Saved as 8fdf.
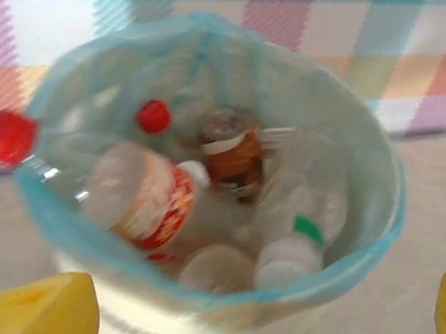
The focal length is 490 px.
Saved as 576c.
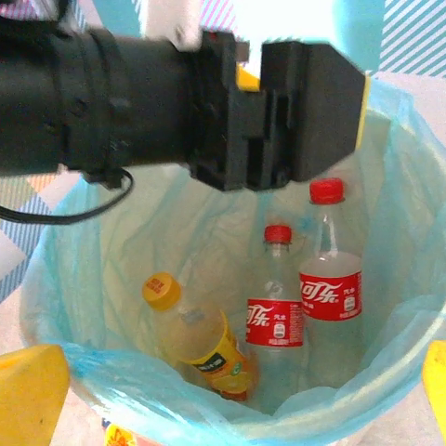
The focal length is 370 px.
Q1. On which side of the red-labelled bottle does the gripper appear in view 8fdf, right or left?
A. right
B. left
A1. A

